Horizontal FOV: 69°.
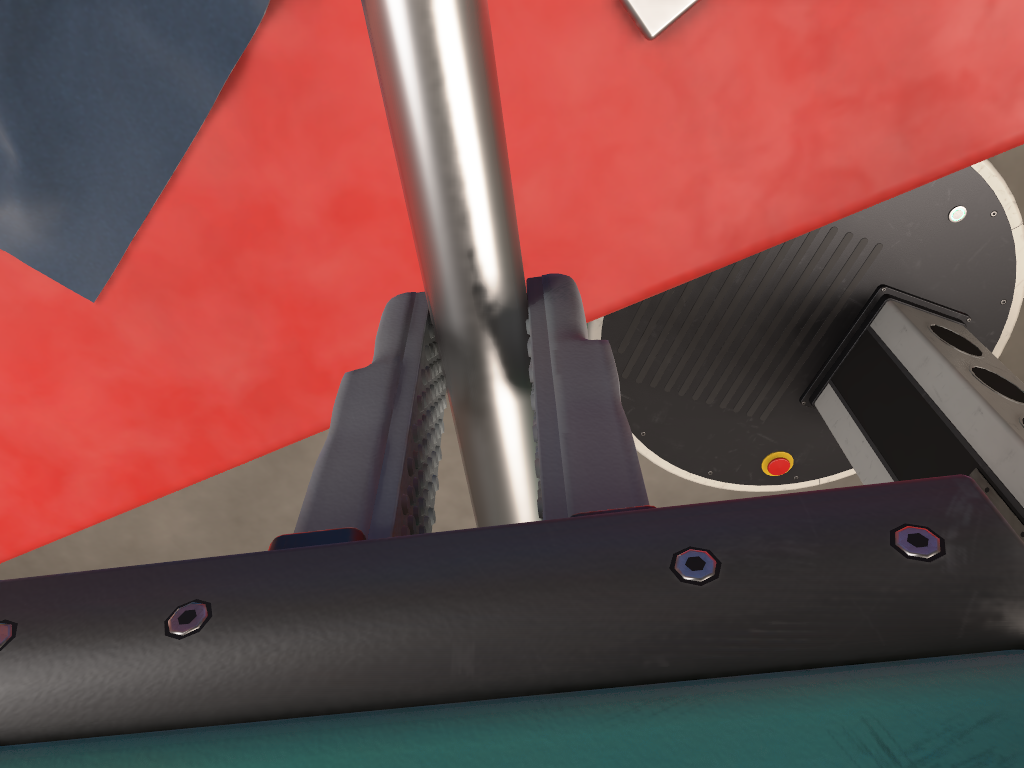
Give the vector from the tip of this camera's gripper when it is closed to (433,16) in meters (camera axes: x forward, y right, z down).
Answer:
(-0.052, -0.006, -0.042)

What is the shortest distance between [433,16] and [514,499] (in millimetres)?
99

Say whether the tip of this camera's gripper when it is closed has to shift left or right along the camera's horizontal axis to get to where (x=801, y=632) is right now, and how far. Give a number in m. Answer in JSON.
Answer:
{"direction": "right", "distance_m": 0.031}

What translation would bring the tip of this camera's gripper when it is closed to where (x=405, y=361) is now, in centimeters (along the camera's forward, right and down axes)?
(-2.8, -1.4, 0.9)

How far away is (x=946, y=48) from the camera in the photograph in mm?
322

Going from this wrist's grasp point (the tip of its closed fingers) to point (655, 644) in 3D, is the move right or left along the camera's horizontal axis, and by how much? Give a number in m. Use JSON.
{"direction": "right", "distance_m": 0.018}

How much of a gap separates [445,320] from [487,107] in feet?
0.13

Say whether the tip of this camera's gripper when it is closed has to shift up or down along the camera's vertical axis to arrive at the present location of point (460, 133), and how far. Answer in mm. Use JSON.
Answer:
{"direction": "up", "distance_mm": 28}

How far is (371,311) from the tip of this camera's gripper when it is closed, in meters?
0.23

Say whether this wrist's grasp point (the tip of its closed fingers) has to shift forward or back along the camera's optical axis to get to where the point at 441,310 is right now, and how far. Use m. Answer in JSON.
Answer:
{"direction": "back", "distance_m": 0.021}

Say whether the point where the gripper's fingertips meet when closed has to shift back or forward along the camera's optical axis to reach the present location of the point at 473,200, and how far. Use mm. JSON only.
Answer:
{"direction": "back", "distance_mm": 36}

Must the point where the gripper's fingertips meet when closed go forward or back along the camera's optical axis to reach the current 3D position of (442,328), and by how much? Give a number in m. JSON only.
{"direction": "back", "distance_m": 0.018}

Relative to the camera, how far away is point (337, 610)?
0.07 m

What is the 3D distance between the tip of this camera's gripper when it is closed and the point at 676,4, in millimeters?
210

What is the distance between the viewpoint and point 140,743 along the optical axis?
6.4cm

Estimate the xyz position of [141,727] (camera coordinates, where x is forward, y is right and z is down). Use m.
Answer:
(0.067, -0.033, 0.031)

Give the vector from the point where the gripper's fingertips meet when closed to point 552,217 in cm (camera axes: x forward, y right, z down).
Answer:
(19.7, 2.5, -6.7)

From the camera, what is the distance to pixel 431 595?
0.239 ft

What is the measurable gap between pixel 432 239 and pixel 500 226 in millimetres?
12

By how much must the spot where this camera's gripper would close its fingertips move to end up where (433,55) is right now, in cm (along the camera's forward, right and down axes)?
(-4.9, -0.6, -3.7)
